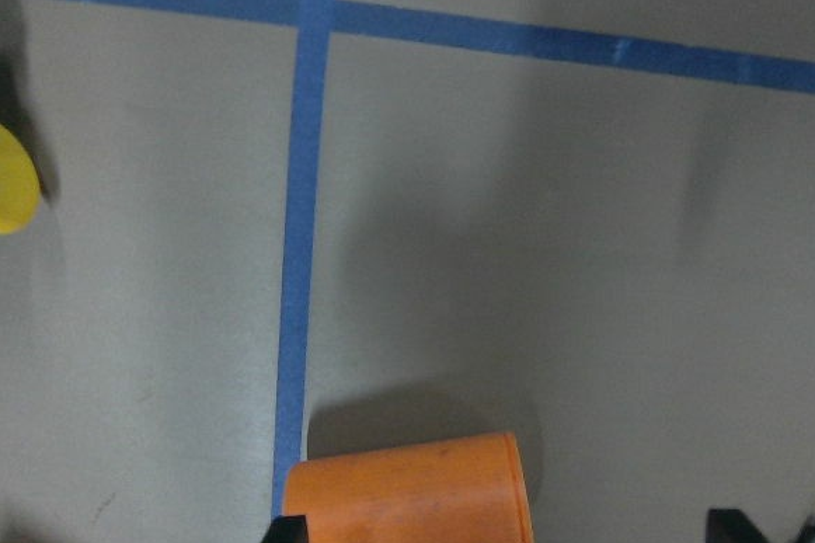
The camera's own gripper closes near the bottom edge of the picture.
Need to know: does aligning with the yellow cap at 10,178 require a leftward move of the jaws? Yes.
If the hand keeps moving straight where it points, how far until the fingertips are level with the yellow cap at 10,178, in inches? That'd be 2.0 in.
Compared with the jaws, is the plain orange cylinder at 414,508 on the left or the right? Going by the photo, left.
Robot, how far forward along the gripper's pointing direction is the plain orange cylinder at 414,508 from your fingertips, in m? Estimated 0.053 m.
